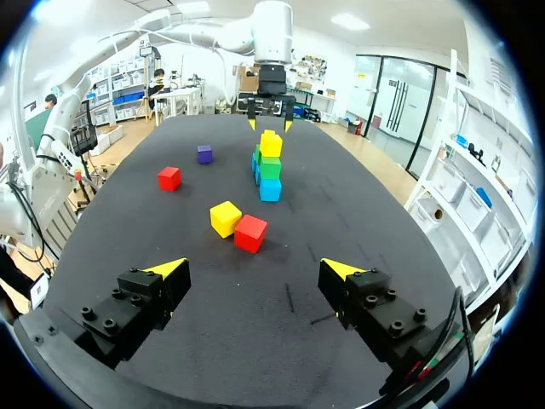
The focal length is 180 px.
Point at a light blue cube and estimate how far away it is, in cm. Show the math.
Location: (271, 187)
Opposite edges: (270, 179), (270, 201)
Span in the image = 201 - 179 = 22 px
Physical span ≈ 3.6 cm
Distance = focal length * physical span / span in the image = 180 * 3.6 / 22 = 29.5 cm
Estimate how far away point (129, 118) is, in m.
3.419
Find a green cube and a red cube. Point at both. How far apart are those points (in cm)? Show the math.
Green cube: pixel (269, 168), depth ≈ 27.9 cm
Red cube: pixel (250, 230), depth ≈ 20.3 cm
Offset in the image plane ≈ 8.7 cm
Depth offset = 27.9 - 20.3 = 7.6 cm
Straight-line distance = sqrt(offset in the image plane^2 + depth offset^2) = sqrt(8.7^2 + 7.6^2) = 11.6 cm
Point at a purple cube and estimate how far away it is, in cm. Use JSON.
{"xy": [205, 157], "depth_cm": 36.5}
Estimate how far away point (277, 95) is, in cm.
42.3
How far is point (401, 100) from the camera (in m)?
2.560
